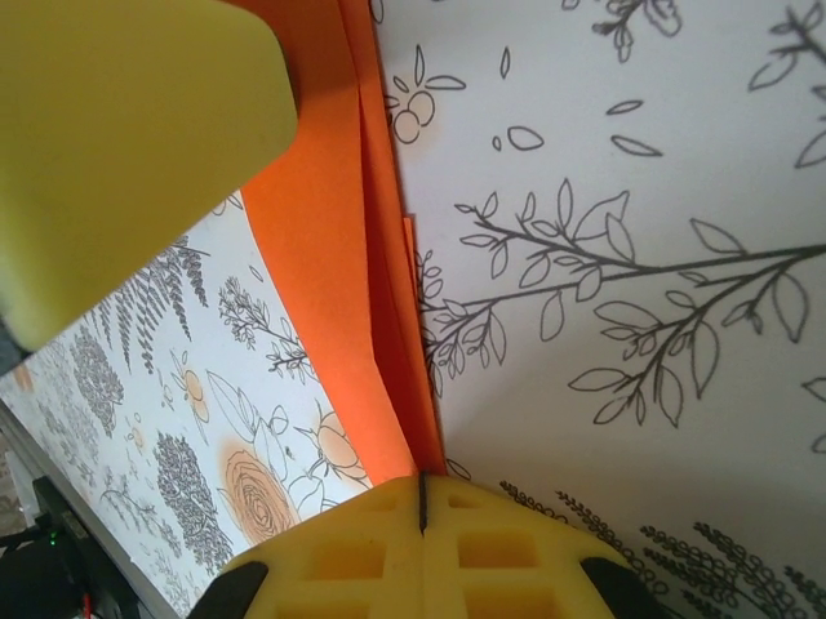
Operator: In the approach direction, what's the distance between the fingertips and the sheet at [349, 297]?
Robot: 14 mm.
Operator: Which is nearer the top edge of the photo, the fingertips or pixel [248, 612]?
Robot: The fingertips.
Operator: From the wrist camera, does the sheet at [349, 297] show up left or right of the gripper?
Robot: Left.
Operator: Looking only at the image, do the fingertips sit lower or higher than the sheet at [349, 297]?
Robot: Lower.
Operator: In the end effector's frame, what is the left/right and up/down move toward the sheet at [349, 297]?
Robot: Left: 13 mm, up: 35 mm.
